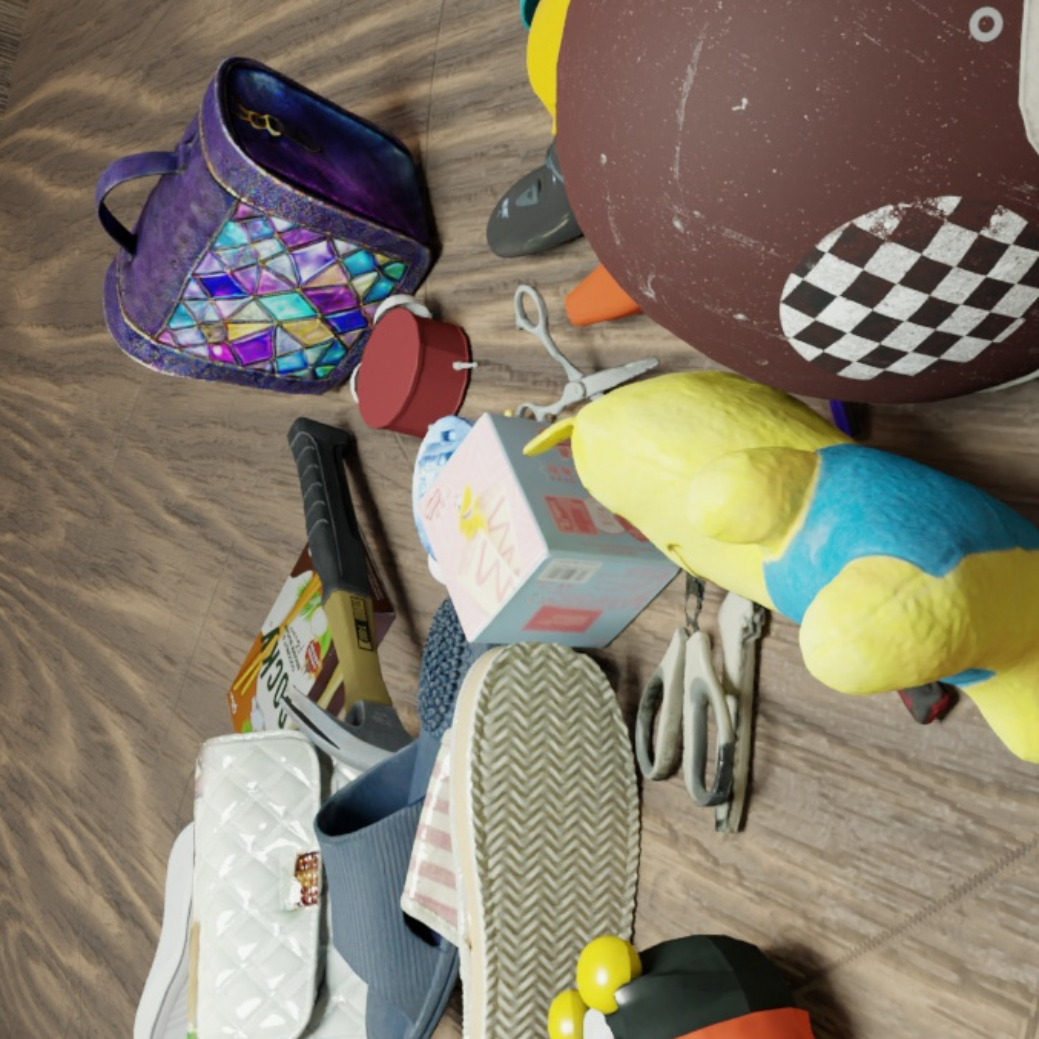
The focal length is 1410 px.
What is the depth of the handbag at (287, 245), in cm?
102.0
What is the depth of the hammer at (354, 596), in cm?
93.8
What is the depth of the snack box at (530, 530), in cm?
73.7
